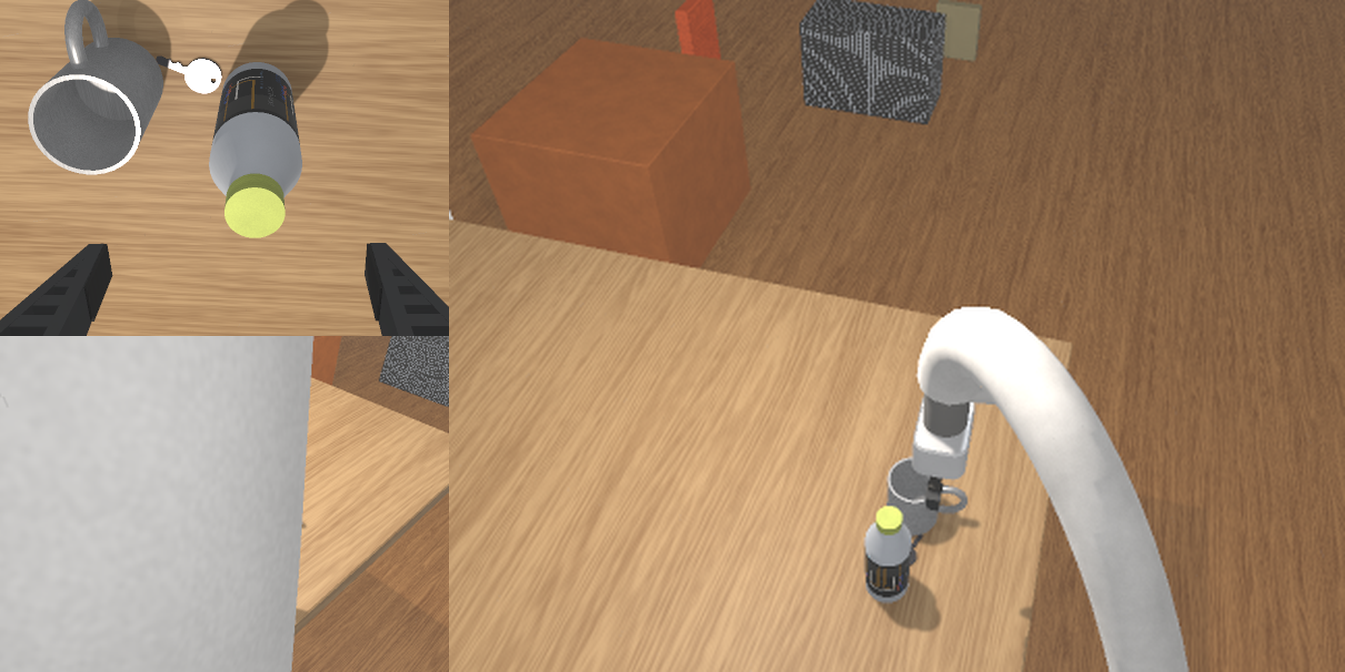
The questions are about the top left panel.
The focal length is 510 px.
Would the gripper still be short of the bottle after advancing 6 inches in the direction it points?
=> No.
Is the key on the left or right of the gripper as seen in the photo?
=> Going by the photo, left.
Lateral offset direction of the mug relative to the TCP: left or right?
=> Left for the mug.
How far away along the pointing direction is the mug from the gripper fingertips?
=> Still 9.4 inches.
